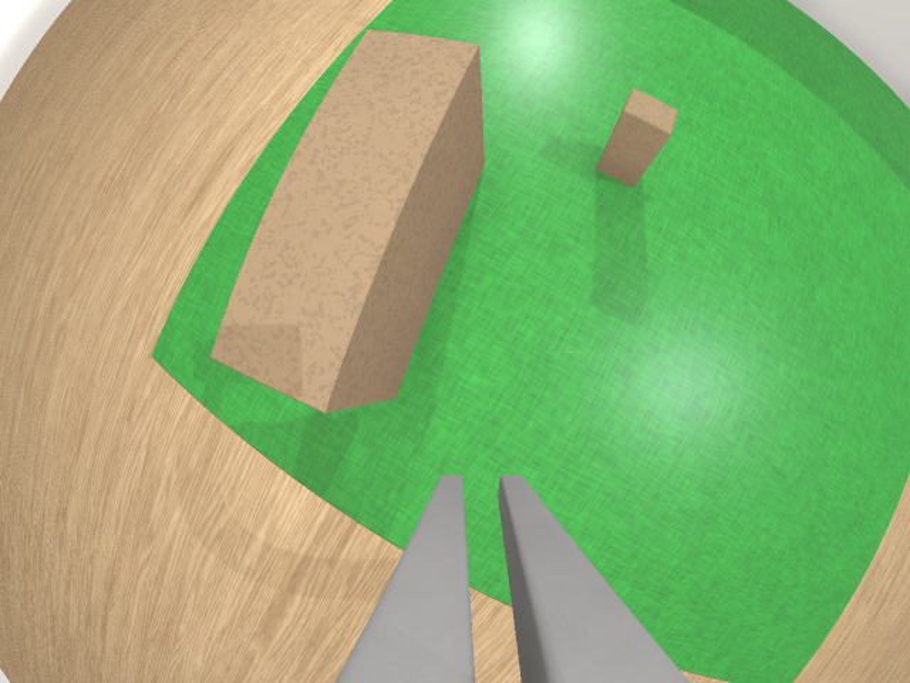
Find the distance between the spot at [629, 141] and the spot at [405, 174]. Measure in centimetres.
17.3
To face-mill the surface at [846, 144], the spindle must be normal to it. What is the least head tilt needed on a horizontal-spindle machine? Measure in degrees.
90
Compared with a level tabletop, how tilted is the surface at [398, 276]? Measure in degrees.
90
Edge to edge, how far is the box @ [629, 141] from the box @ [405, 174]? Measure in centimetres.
9.0
